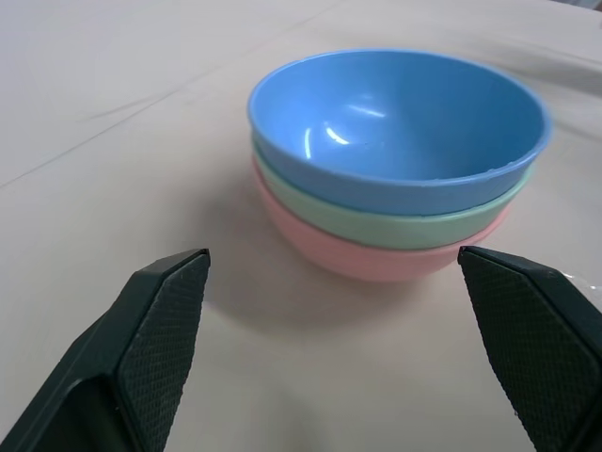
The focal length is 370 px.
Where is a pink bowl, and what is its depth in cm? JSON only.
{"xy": [376, 259], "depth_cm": 15.3}
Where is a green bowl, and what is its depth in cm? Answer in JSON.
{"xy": [376, 219], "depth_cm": 13.6}
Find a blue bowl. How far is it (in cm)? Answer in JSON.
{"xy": [400, 127], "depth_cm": 22.5}
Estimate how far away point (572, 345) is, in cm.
6.1
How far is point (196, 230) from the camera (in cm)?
21.4
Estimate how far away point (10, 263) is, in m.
0.196
